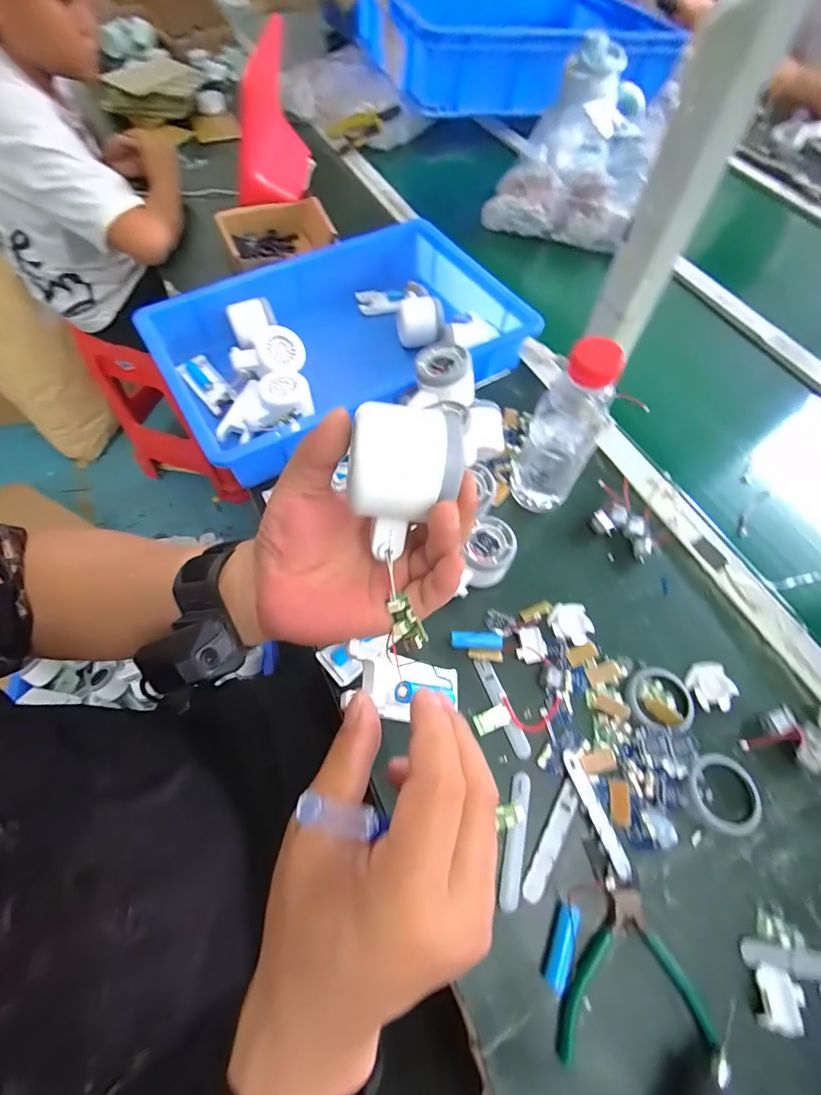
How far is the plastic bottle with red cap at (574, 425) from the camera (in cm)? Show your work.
Edge pixels: (602, 336), (530, 511)
True size: about 18.6 cm
Apparent size = sqrt((602 - 530)^2 + (511 - 336)^2) = 189 px
Focal length: about 440 px
Depth = focal length * true size / apparent size = 440 * 18.6 / 189 = 43.3 cm
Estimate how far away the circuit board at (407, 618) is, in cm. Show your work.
Edge pixels: (392, 596), (415, 650)
True size: about 3.3 cm
Apparent size = sqrt((415 - 392)^2 + (650 - 596)^2) = 59 px
Depth = focal length * true size / apparent size = 440 * 3.3 / 59 = 24.6 cm
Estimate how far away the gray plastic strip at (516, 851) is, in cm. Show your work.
Edge pixels: (521, 771), (507, 914)
True size: about 11.8 cm
Apparent size = sqrt((521 - 507)^2 + (914 - 771)^2) = 144 px
Depth = focal length * true size / apparent size = 440 * 11.8 / 144 = 36.1 cm
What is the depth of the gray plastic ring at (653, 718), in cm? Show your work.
Edge pixels: (625, 699), (693, 699)
True size: about 6.3 cm
Apparent size = 693 - 625 = 68 px
Depth = focal length * true size / apparent size = 440 * 6.3 / 68 = 40.8 cm
